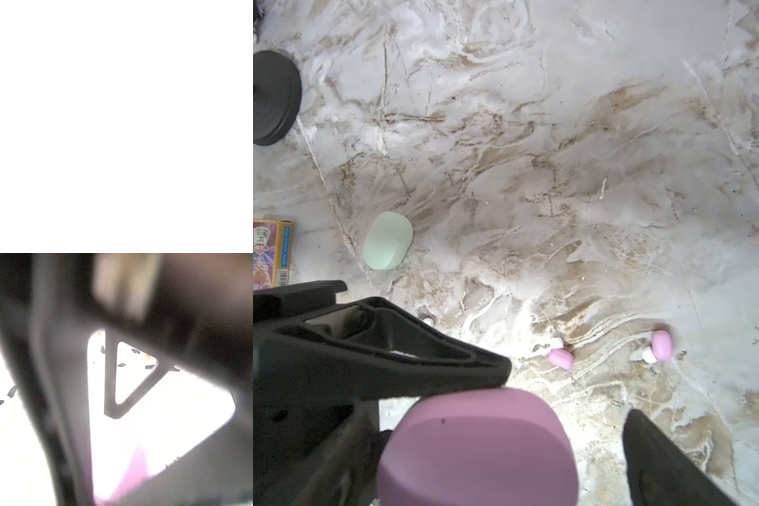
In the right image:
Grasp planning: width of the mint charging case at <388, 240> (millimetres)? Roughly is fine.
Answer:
46
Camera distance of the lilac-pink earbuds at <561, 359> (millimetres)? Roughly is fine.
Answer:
266
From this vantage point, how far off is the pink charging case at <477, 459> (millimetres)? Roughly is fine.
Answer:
87
